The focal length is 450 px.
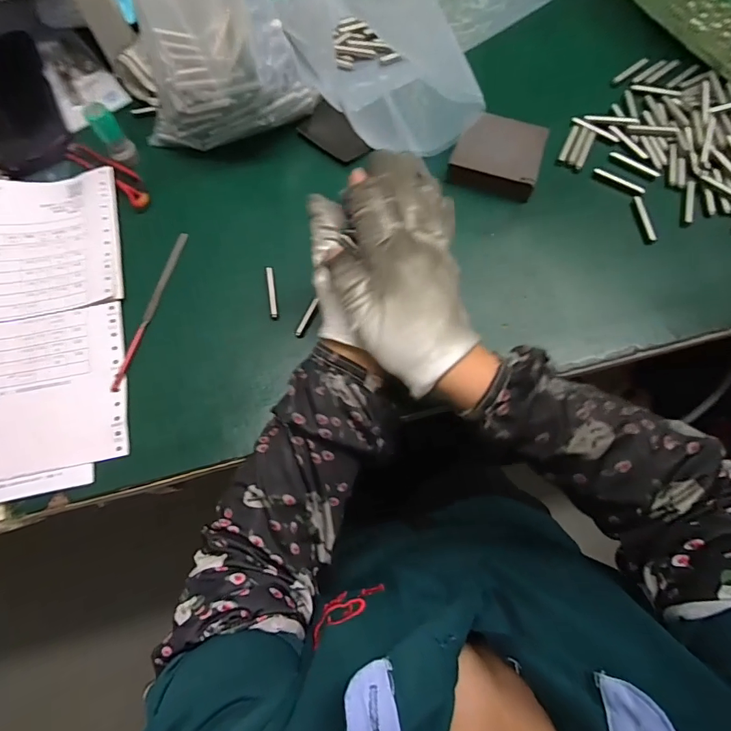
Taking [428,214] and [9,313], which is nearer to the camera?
[428,214]

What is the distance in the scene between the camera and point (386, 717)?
18.3cm

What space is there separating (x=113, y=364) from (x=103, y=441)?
0.217 feet

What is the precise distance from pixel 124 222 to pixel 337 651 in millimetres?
401

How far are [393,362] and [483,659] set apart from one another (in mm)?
166

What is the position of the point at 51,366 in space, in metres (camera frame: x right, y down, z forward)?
(-0.269, 0.001, 0.381)

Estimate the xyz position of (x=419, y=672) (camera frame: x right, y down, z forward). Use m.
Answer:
(0.024, 0.136, 0.199)

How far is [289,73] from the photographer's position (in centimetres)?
41.1

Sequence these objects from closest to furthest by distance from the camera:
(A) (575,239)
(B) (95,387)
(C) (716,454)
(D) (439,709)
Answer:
(D) (439,709), (C) (716,454), (B) (95,387), (A) (575,239)

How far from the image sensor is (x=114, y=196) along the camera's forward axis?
0.424m

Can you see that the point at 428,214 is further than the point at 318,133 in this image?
No

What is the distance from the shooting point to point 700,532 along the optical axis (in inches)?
9.45

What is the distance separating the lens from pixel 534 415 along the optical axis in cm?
27.1

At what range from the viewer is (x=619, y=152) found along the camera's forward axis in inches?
17.49

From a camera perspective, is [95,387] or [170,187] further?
[170,187]

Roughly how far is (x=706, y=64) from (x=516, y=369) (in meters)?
0.463

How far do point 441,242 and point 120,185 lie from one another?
31.9cm

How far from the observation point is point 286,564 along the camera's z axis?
294mm

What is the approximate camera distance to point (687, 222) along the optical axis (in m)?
0.421

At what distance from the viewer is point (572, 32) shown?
0.510 meters

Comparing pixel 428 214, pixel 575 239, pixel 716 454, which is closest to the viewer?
pixel 716 454

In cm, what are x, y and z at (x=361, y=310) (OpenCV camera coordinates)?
(-0.3, -3.3, 27.2)

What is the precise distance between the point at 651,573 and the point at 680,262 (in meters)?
0.293
